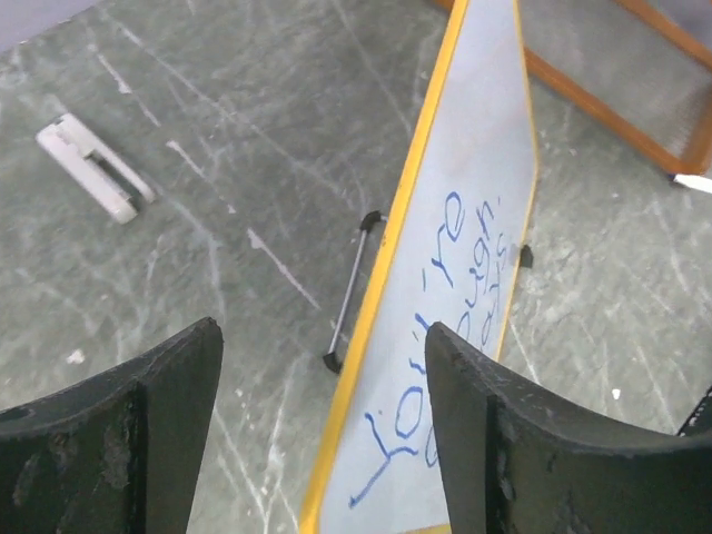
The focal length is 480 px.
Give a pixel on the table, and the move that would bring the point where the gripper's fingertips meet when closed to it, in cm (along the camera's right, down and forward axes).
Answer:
[38, 290], offset (-25.3, 0.1, 23.9)

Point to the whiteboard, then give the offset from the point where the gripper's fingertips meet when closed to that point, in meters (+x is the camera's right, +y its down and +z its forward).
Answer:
(462, 255), offset (0.076, -0.026, 0.149)

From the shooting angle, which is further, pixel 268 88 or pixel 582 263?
pixel 582 263

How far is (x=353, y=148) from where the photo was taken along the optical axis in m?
0.48

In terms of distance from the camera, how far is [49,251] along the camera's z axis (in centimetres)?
39.7

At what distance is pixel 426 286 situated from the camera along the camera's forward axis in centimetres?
24.7

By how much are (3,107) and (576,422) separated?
51.7 cm

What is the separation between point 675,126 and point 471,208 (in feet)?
1.43

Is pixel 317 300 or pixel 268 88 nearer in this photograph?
pixel 317 300

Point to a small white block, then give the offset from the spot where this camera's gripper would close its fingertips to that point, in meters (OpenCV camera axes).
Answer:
(89, 167), offset (-0.213, -0.102, 0.245)

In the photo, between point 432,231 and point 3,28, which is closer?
point 432,231

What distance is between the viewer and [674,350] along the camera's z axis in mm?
511

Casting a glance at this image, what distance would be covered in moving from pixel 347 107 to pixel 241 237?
6.94 inches

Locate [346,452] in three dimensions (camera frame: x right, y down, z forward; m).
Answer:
(-0.004, 0.072, 0.186)

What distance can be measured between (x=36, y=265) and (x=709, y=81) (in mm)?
771

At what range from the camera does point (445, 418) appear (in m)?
0.12

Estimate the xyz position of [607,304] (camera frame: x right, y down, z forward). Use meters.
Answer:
(0.263, 0.039, 0.507)

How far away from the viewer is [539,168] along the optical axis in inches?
20.54

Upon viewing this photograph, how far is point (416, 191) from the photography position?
0.22 metres

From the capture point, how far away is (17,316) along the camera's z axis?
1.247 ft
